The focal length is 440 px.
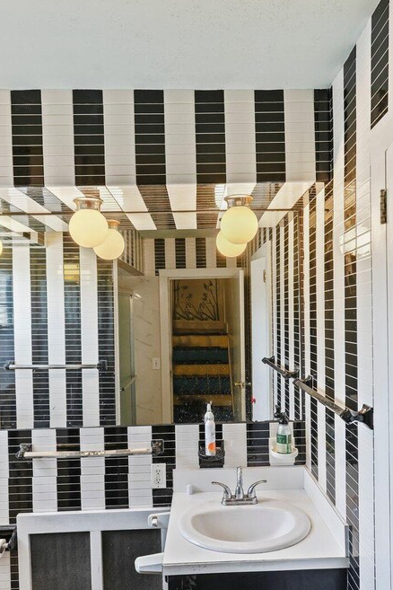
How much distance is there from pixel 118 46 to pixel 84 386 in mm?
1306

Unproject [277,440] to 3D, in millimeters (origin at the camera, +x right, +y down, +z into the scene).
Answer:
(351, 630, 1855)

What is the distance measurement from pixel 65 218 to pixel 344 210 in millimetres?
1175

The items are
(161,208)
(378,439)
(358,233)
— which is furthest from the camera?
(161,208)

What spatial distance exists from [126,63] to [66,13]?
0.28m

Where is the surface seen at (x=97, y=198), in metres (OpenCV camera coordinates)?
(-0.40, -0.38, 1.81)

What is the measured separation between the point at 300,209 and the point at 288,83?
507 mm

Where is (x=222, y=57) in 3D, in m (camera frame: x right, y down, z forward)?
(0.08, -0.77, 1.50)

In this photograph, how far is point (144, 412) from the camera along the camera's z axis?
6.24ft

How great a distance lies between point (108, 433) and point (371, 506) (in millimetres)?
1132

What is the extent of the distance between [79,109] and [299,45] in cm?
81

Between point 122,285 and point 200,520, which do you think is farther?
point 122,285

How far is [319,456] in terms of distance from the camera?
1.71 meters

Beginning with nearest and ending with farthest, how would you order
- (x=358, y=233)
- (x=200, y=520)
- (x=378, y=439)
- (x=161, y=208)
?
(x=378, y=439) → (x=358, y=233) → (x=200, y=520) → (x=161, y=208)

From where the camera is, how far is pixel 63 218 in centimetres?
197

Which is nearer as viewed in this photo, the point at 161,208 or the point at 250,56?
the point at 250,56

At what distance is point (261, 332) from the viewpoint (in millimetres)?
1984

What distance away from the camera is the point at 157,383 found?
1.91 m

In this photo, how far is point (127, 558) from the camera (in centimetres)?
188

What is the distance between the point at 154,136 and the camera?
67.7 inches

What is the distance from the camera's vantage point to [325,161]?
173cm

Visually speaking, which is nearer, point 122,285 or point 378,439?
point 378,439

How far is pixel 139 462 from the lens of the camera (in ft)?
6.18
